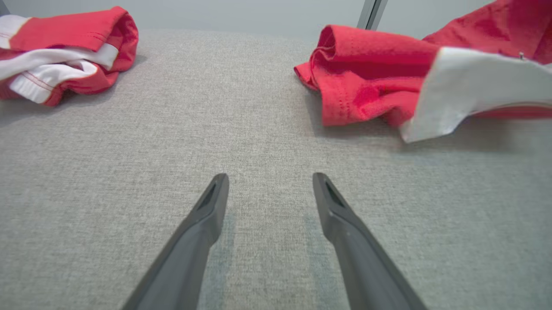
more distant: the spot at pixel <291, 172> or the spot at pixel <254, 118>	the spot at pixel <254, 118>
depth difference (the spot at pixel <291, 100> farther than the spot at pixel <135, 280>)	95 mm
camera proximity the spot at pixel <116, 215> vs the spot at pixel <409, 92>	the spot at pixel <116, 215>
